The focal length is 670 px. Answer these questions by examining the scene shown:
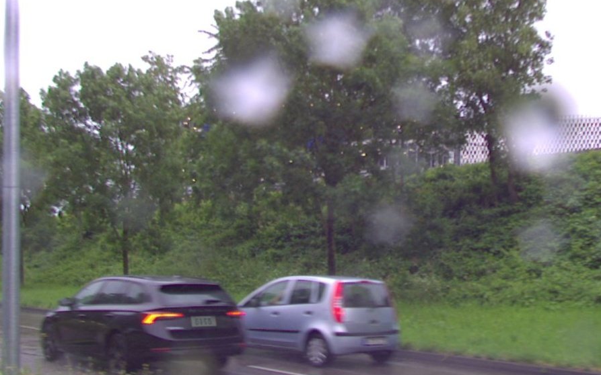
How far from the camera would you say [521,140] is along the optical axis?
25233 mm

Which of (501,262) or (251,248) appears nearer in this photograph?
(501,262)

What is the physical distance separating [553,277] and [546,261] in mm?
2995

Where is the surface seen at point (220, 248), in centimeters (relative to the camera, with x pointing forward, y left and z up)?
(3882, 449, -347)

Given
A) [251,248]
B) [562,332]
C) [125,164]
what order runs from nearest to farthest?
1. [562,332]
2. [125,164]
3. [251,248]

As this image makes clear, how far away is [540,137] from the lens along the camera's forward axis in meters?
24.9

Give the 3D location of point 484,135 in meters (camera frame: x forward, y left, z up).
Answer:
(26.71, -7.45, 2.04)

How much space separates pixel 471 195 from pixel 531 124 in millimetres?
4467

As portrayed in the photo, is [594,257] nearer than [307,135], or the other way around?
[307,135]

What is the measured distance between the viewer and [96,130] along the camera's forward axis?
100 feet

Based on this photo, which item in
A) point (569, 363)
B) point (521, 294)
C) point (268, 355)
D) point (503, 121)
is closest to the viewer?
point (268, 355)

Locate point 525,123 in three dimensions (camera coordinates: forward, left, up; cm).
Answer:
(2544, -870, 243)

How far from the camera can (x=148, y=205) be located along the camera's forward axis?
107 feet

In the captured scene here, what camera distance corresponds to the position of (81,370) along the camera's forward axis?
424 inches

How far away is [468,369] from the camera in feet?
36.6

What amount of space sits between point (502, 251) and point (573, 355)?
1251 centimetres

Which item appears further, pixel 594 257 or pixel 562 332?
pixel 594 257

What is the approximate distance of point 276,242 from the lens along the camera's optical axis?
34.1 metres

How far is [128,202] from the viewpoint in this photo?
29.9m

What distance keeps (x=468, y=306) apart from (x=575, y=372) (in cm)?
911

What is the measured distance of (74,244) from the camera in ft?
185

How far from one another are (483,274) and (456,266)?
5.35 ft

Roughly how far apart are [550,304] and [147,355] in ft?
37.9
